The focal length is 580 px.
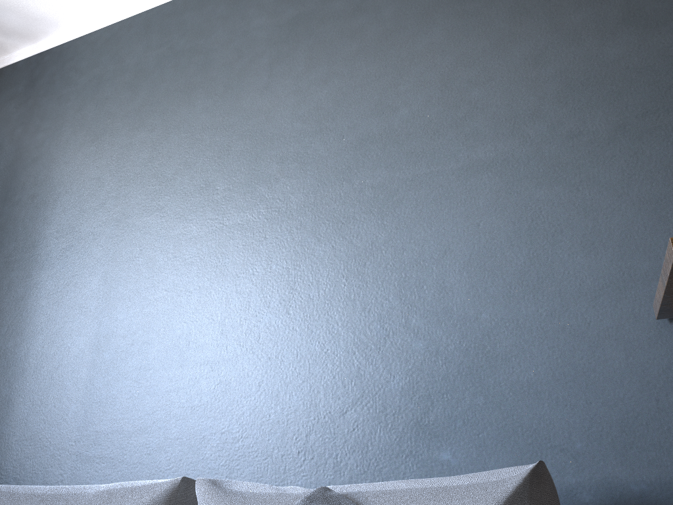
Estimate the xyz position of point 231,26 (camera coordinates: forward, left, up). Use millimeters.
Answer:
(2534, 456, 1022)

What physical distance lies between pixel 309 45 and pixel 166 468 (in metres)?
1.65

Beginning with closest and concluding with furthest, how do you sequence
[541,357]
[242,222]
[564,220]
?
[541,357], [564,220], [242,222]

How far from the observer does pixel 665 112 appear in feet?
5.42

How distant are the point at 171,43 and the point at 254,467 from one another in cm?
192

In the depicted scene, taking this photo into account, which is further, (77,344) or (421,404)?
(77,344)

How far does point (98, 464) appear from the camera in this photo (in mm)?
2006

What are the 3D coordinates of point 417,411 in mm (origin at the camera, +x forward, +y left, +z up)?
(1637, -226, -421)

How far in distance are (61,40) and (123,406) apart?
6.68ft

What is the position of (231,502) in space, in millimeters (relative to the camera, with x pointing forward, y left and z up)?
(1386, 251, -572)

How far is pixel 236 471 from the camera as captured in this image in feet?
5.88

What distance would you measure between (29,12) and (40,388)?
1.89 meters

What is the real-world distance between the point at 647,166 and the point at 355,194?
0.88 meters

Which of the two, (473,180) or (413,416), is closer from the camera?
(413,416)

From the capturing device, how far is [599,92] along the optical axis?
1753 millimetres

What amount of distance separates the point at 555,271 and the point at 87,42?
255cm

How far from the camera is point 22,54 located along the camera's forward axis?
3.13 metres

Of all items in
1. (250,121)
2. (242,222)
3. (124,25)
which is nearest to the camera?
(242,222)

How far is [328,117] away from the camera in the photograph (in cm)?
214

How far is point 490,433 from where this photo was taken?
1.54 metres

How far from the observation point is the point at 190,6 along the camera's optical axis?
106 inches

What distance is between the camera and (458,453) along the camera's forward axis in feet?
5.10
